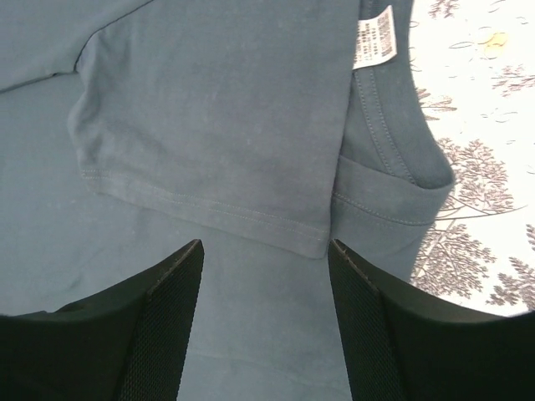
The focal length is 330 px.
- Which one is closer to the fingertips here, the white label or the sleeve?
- My pick is the white label.
